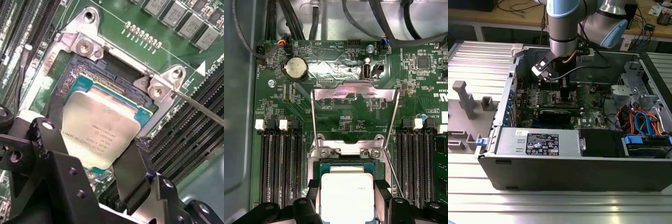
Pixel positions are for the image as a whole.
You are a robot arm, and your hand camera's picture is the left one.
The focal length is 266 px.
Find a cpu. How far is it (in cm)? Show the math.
Location: (98, 128)
Opposite edges: (63, 108), (128, 144)
Apparent size = √((128 − 63)² + (144 − 108)²) = 74 px
Real size ≈ 4.2 cm
Distance = focal length × real size ÷ apparent size = 266 × 4.2 ÷ 74 = 15.1 cm
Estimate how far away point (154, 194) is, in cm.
11.2
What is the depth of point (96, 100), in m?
0.135
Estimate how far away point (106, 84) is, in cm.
14.4
